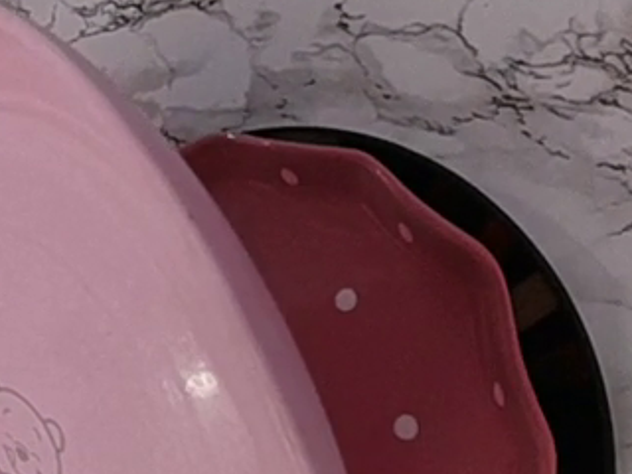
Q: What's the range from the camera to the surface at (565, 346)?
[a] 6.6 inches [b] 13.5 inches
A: [a] 6.6 inches
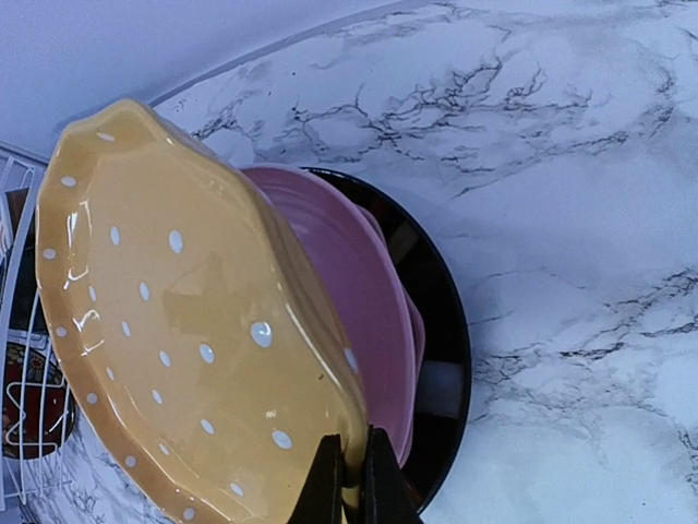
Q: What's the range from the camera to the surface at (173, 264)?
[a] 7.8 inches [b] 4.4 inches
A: [b] 4.4 inches
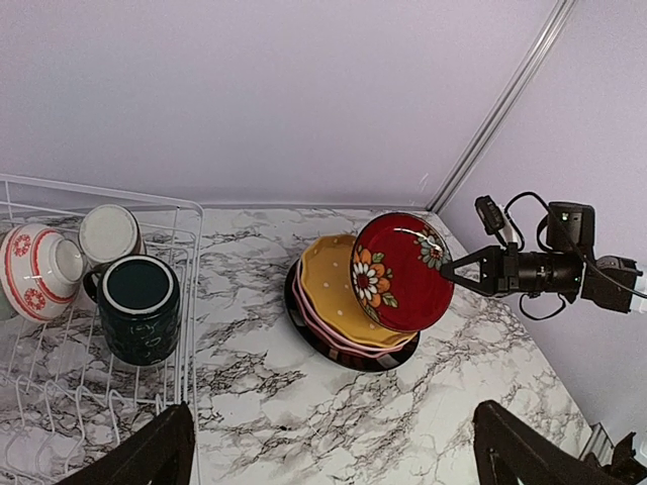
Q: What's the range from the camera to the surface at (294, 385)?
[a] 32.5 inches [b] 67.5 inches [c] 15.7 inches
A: [c] 15.7 inches
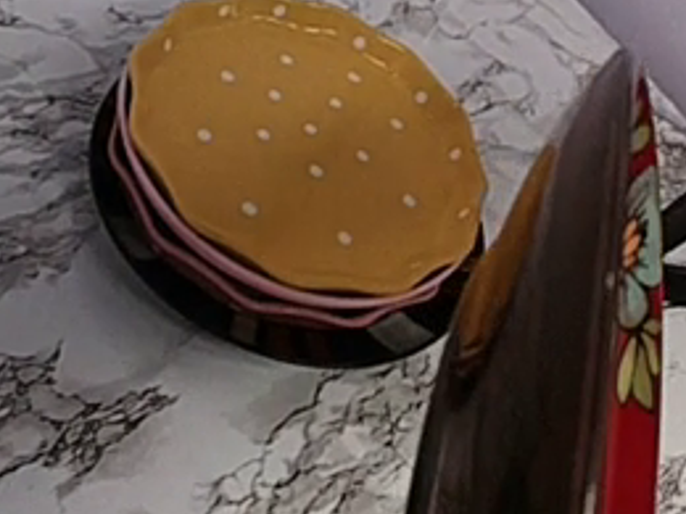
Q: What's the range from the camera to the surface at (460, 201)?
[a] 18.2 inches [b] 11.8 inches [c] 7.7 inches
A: [a] 18.2 inches
